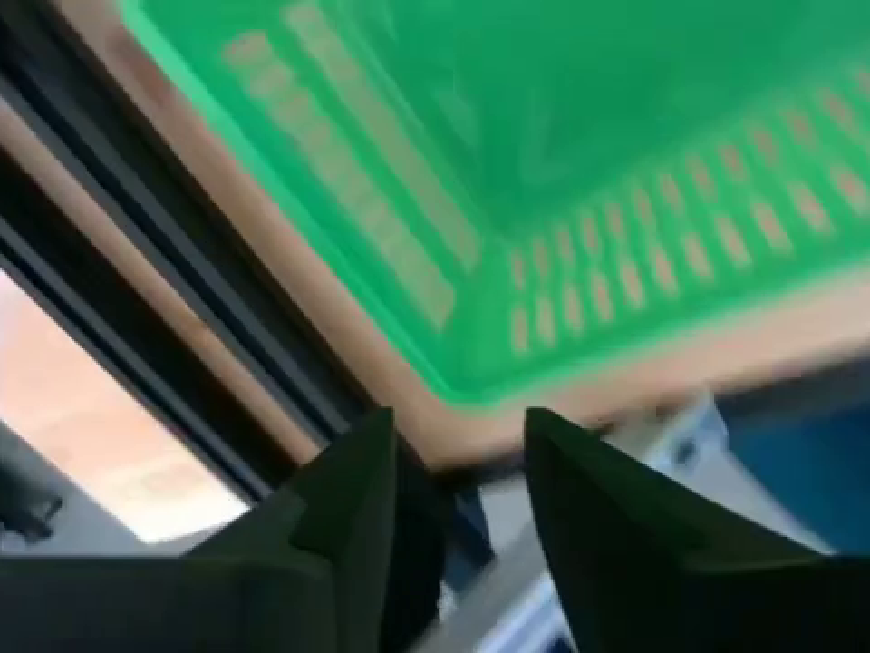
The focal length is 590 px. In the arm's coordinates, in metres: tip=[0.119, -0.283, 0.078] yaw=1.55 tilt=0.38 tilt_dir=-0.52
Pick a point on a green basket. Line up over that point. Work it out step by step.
Green basket: pixel (566, 173)
Going straight down, the gripper lands at: (491, 202)
Error right in the picture ≈ 0.021 m
Error up in the picture ≈ 0.011 m
Picture right, in the arm's axes = (cos(yaw), sin(yaw)) = (cos(1.55), sin(1.55)) = (0.021, 1.000)
Picture up, in the arm's axes = (-sin(yaw), cos(yaw)) = (-1.000, 0.021)
Move = error right × picture right + error up × picture up = 0.021 × (0.021, 1.000) + 0.011 × (-1.000, 0.021) = (-0.011, 0.021) m
New position = tip + move = (0.119, -0.283) + (-0.011, 0.021) = (0.108, -0.262) m
Distance to move = √((-0.011)² + 0.021²) = 0.024 m
Already lined up (within 0.02 m)? 0.024 ≥ 0.02, so no
